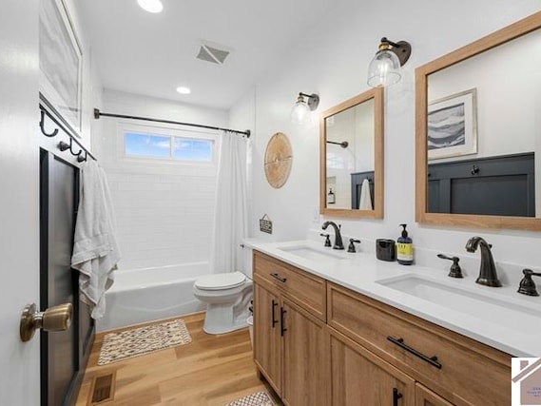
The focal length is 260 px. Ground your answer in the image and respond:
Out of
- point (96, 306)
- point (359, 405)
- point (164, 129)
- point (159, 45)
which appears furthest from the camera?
point (164, 129)

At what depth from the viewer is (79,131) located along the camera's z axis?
178 cm

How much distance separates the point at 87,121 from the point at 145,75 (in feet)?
3.10

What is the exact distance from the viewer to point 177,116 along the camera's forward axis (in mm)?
3506

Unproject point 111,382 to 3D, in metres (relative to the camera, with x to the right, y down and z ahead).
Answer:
(-1.09, 1.24, 1.78)

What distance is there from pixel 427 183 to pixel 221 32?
1.90 meters

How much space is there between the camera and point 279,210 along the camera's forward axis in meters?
2.52

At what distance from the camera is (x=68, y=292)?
58.4 inches

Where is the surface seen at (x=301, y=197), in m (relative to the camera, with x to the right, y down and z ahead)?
(0.26, -0.05, 2.18)

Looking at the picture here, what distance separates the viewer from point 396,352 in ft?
2.78

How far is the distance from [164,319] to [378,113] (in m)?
2.72

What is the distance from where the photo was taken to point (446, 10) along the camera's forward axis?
1192mm

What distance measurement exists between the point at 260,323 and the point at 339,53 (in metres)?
1.91

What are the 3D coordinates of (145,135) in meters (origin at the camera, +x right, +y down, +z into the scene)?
(-1.64, -0.89, 3.40)

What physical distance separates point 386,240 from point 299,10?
5.56ft

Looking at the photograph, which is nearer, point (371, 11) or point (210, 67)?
point (371, 11)

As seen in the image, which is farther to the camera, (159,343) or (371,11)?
(159,343)

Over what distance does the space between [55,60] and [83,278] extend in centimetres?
124

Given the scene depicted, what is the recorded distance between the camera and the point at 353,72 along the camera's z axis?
1.68 metres

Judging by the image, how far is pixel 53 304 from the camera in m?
1.18

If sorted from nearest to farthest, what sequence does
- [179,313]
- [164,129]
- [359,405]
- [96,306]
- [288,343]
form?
[359,405] < [288,343] < [96,306] < [179,313] < [164,129]

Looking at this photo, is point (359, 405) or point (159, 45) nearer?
point (359, 405)

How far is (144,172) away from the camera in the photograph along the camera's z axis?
3.34 meters
